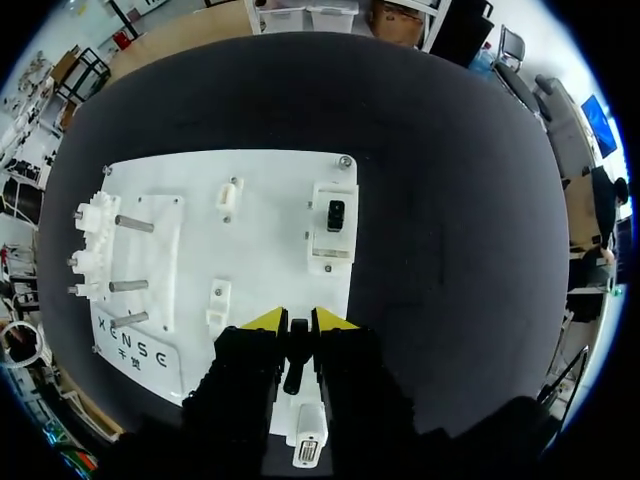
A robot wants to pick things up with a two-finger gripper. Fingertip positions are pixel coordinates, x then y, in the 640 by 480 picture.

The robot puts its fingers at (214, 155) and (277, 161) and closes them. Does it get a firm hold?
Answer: No

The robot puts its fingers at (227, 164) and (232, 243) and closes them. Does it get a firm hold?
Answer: Yes

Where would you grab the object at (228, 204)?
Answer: [[211, 196], [252, 203]]

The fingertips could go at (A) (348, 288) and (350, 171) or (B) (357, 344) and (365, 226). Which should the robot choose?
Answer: A

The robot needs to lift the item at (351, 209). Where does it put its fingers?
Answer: [[291, 220], [368, 229]]

